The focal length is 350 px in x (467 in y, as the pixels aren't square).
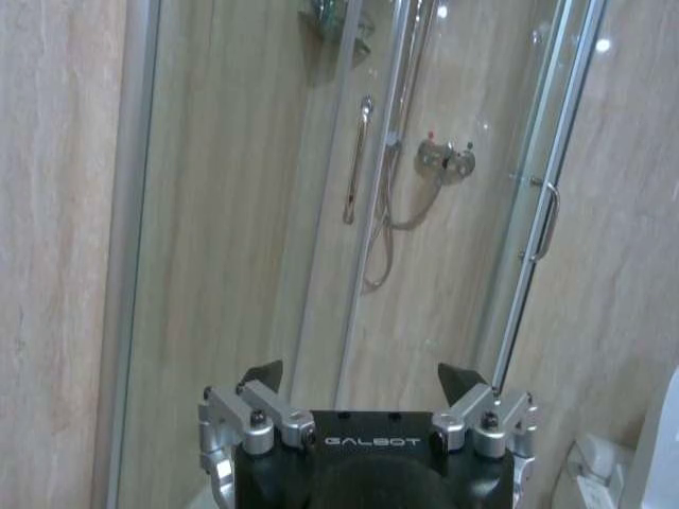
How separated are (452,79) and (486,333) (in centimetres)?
71.1

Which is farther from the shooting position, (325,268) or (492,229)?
(492,229)

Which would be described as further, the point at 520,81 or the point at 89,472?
the point at 520,81

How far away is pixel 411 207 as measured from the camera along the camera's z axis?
4.496 feet

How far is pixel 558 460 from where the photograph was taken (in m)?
1.328

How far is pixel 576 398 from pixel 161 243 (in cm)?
145.0

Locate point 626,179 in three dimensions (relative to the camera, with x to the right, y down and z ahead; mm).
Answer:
(983, -201, 1204)

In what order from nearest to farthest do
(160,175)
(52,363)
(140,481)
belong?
(52,363) → (160,175) → (140,481)

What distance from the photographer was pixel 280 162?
1.279m

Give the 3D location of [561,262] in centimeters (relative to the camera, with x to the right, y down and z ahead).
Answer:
(80.3, 1.6, 127.6)

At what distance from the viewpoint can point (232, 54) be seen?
87.2cm

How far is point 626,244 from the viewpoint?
1224 mm

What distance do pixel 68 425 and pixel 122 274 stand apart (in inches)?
9.63

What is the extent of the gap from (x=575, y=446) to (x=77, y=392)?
153.1cm

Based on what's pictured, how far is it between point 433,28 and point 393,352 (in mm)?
953

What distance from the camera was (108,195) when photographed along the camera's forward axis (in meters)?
0.681

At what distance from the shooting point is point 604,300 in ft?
4.116

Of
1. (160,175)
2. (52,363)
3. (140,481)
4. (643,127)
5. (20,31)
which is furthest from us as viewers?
(643,127)

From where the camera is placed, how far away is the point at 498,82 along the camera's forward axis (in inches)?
49.69

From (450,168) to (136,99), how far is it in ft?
3.404

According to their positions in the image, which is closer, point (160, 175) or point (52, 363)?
point (52, 363)

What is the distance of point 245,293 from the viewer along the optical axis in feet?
3.753

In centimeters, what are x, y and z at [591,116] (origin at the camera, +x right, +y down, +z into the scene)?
(85.9, -36.7, 120.1)
